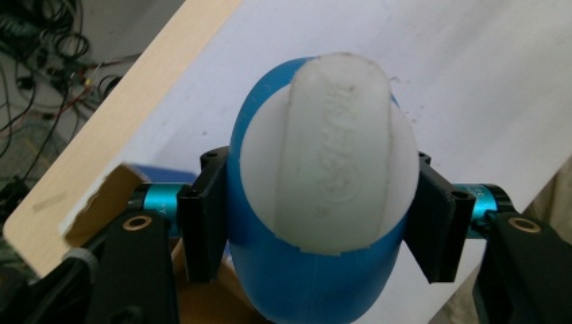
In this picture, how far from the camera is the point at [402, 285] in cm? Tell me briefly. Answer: Its depth is about 39.4 centimetres.
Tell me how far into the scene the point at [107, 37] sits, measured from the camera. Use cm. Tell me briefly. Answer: I'd say 155.5 centimetres.
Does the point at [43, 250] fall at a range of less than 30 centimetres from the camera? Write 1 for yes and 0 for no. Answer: 0
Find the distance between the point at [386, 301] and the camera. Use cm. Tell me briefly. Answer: About 39.4 centimetres.
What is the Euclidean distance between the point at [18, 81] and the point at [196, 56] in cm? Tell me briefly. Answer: Somewhere around 179.4 centimetres.
